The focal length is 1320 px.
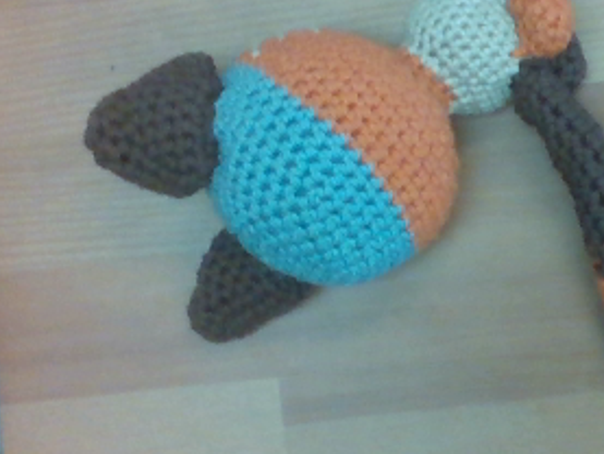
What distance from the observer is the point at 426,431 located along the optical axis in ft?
1.433

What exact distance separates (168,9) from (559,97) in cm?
13.6

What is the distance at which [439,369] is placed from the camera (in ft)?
1.431

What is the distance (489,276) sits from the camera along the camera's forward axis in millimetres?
433

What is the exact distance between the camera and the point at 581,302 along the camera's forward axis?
16.87 inches

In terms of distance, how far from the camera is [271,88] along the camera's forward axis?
0.388m

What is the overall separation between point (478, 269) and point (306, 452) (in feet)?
0.272

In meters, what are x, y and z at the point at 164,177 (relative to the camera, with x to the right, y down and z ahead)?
(-0.041, -0.015, 0.402)

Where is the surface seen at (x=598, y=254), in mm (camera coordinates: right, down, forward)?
(92, 9, 404)

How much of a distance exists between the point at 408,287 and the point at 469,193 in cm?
3.7

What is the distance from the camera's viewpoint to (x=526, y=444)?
0.432m

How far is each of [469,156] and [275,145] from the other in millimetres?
78

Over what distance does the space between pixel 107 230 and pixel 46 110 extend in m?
0.045

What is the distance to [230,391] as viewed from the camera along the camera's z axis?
447 millimetres

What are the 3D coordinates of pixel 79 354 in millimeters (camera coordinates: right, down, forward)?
(-73, 42, 454)

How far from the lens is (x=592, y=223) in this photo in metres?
0.401

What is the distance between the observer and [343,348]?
441mm

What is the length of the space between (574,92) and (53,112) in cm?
17.4
